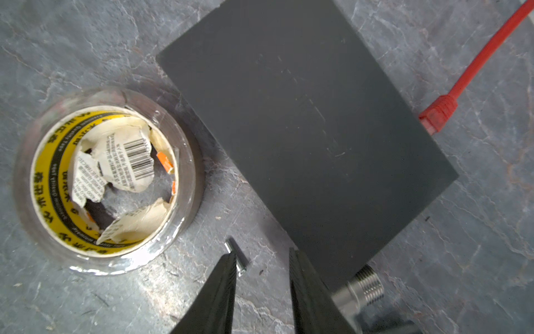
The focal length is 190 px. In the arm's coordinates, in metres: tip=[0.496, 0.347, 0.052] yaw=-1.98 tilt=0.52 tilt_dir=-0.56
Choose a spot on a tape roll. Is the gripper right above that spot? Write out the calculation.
Tape roll: at (54, 224)
Going straight down, the gripper lands at: (259, 242)
Error right in the picture: about -0.120 m
Error up in the picture: about 0.016 m
Picture right, in the arm's axes = (cos(yaw), sin(yaw)) = (cos(-1.98), sin(-1.98)) = (-0.398, -0.917)
Picture up, in the arm's axes = (-sin(yaw), cos(yaw)) = (0.917, -0.398)
Move = error right * picture right + error up * picture up = -0.120 * (-0.398, -0.917) + 0.016 * (0.917, -0.398) = (0.062, 0.104) m
Target = tip + move = (0.496, 0.347) + (0.062, 0.104) = (0.558, 0.451) m
Length of the move = sqrt(0.062^2 + 0.104^2) = 0.121 m
Lined up (within 0.02 m)? 0.121 >= 0.02, so no
